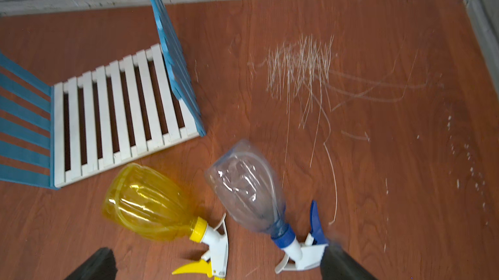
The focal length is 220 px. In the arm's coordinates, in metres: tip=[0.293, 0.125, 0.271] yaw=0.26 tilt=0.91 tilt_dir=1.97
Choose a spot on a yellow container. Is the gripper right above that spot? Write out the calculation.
Yellow container: pixel (152, 204)
Going straight down, the gripper lands at: (251, 248)
Gap right in the image ≈ -0.129 m
Gap up in the image ≈ 0.051 m
Image right, in the arm's axes = (cos(yaw), sin(yaw)) = (cos(0.26), sin(0.26)) = (0.966, 0.257)
Image up, in the arm's axes = (-sin(yaw), cos(yaw)) = (-0.257, 0.966)
Move = gap right × image right + gap up × image up = -0.129 × (0.966, 0.257) + 0.051 × (-0.257, 0.966) = (-0.138, 0.016) m
New position = tip + move = (0.293, 0.125) + (-0.138, 0.016) = (0.155, 0.141) m
Length of the move = √((-0.138)² + 0.016²) = 0.139 m
Lined up (within 0.02 m)? 0.139 ≥ 0.02, so no
